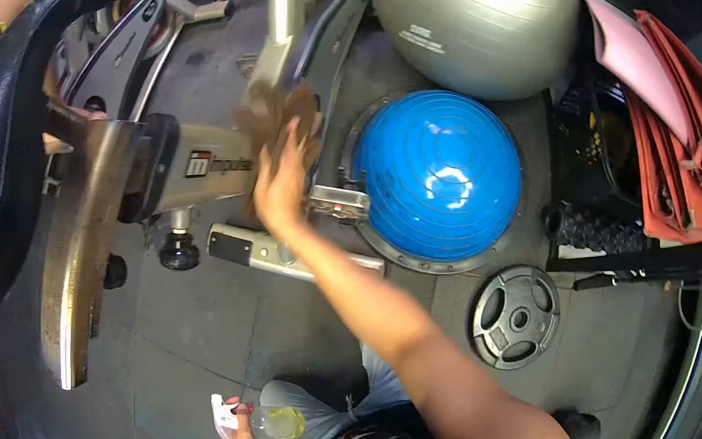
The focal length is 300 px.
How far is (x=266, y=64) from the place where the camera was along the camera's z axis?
42.9 centimetres

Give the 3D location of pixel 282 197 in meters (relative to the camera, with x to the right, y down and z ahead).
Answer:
(-0.095, -0.030, 0.404)

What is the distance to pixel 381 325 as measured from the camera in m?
0.351

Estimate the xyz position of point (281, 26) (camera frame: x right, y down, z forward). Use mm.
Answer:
(-113, -338, 426)

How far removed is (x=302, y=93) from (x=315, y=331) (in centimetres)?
63.6

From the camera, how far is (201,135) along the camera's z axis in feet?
0.933

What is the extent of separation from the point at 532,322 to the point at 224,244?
0.942 meters

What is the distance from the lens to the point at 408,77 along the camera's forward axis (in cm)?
88.5

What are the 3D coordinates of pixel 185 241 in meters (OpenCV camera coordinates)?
(-0.201, 0.028, 0.320)

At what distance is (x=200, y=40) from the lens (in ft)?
3.610

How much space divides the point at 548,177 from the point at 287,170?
2.915 ft

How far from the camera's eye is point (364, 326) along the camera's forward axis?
0.363m

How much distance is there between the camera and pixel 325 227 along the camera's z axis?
2.842ft

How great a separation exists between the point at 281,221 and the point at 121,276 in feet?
0.761

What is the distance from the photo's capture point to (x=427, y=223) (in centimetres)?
70.6

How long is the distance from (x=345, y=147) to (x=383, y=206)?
239 millimetres

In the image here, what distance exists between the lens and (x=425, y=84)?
0.861 m

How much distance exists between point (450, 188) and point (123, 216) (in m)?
0.646
